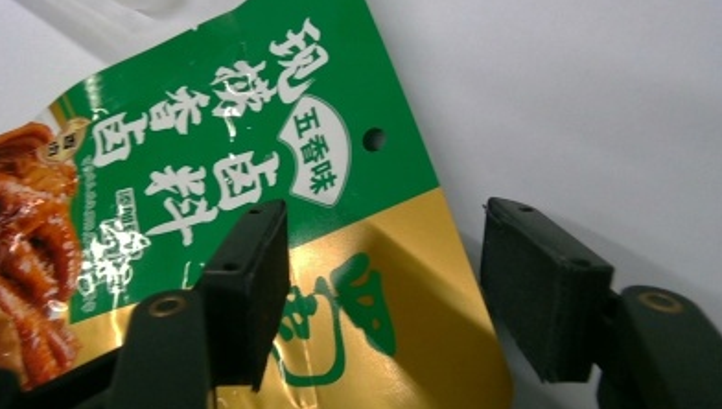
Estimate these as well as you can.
Query: Compare the depth of the spot at pixel x=437, y=161 and the spot at pixel x=433, y=220; which is closer to the camera?
Result: The spot at pixel x=433, y=220
Query: Estimate the camera's range to the spot at pixel x=207, y=34. In mm, please. No need to be exact.
Result: 158 millimetres
Query: Can you tell how far the spot at pixel x=466, y=277 is from the camera? In mm, please. No need to be exact.
Result: 103 millimetres
Query: How far off is the spot at pixel x=466, y=277 from the spot at pixel x=437, y=161? In mm, please. No need to be exact.
Result: 43 millimetres
